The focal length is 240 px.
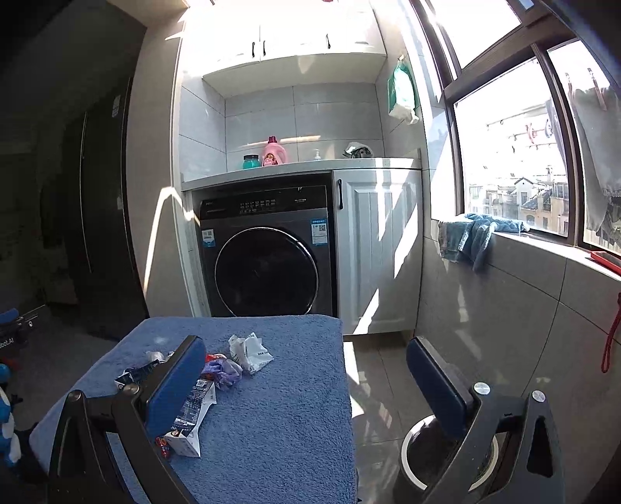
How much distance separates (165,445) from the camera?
22.5cm

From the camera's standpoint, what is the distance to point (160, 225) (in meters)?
0.961

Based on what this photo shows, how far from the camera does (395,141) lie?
117.5cm

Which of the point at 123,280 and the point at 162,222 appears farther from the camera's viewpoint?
the point at 123,280

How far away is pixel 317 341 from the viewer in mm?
508

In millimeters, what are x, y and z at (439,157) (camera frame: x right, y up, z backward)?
(563, 476, -815)

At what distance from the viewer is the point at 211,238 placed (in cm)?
103.4

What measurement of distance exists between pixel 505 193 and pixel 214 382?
0.963 m

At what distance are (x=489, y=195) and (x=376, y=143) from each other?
1.000m

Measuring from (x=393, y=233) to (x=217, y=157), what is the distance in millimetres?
1196

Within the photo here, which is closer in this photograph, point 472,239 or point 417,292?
point 472,239

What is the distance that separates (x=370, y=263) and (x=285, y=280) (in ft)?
1.270

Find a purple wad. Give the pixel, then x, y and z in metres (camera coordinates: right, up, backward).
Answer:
(223, 370), at (-0.140, -0.171, -0.361)

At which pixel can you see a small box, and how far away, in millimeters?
(190, 423), 261 millimeters

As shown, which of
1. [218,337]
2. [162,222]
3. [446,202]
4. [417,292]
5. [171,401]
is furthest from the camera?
[417,292]

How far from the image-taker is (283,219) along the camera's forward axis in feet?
3.215

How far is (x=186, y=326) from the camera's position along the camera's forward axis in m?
0.598

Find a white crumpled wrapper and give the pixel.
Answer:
(250,351)

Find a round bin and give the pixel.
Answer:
(415, 461)

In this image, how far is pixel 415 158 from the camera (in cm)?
89.8

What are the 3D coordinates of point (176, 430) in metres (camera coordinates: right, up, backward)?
(-0.177, -0.220, -0.234)
